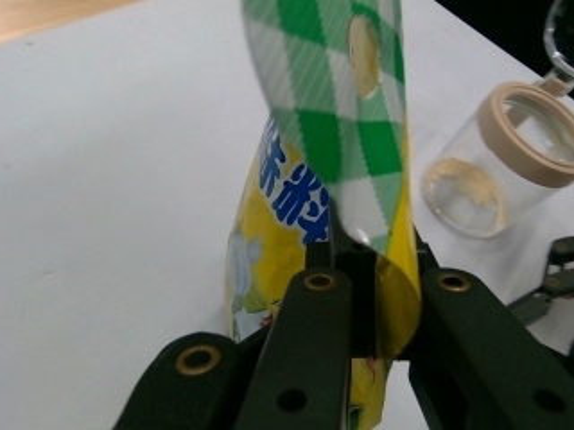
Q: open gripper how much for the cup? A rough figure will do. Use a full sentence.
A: The cup has a width of 0.07 metres.
